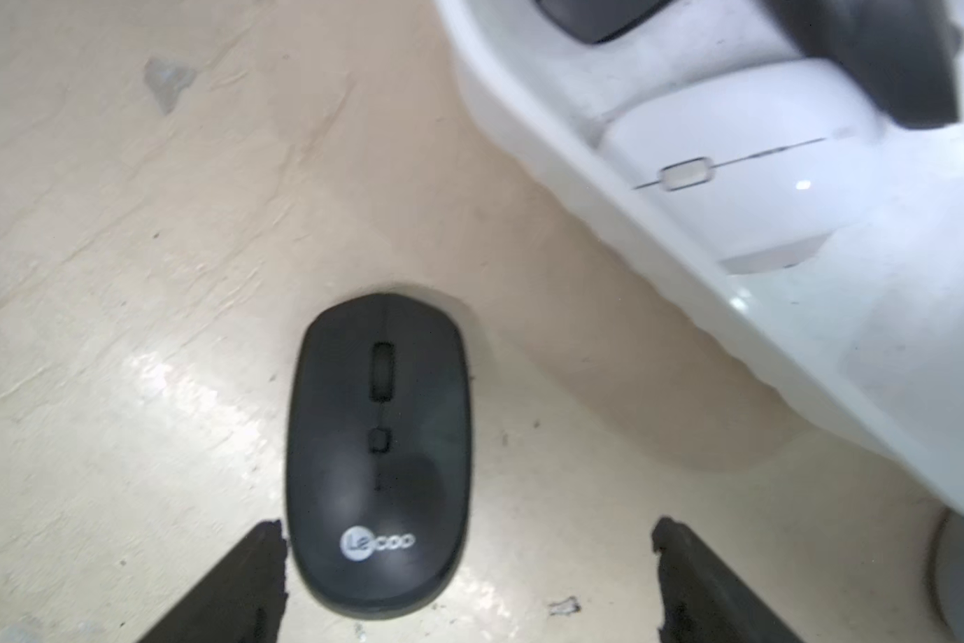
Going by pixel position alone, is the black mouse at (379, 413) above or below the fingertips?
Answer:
In the photo, the black mouse at (379, 413) is above the fingertips.
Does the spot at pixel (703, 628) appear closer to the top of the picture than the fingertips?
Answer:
No.
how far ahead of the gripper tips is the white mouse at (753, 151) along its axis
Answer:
It's 9.6 cm.
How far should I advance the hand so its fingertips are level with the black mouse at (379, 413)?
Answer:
Looks like 5.1 cm.
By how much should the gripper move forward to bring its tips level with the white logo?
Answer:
Looks like 3.1 cm.
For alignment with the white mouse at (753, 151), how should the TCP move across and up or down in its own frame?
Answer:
It's 9.1 cm to the right and 5.5 cm up.
